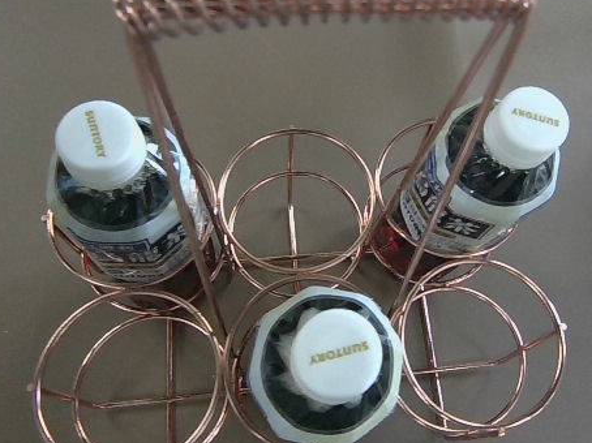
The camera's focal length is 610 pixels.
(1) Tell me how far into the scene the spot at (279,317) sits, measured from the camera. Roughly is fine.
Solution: 10 inches, roughly.
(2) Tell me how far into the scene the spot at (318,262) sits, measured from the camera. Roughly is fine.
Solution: 17 inches, roughly.
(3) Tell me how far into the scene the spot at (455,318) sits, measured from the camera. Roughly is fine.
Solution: 17 inches, roughly.
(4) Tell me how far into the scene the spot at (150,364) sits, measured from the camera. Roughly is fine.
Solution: 16 inches, roughly.
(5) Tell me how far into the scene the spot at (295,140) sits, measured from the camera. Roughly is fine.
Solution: 19 inches, roughly.
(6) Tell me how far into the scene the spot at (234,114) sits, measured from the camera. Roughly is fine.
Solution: 19 inches, roughly.
